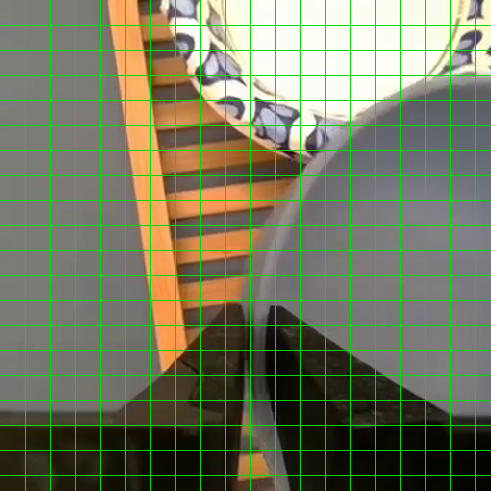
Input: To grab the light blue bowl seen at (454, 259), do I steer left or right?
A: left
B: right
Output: B
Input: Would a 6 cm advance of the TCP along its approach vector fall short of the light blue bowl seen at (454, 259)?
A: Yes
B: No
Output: B
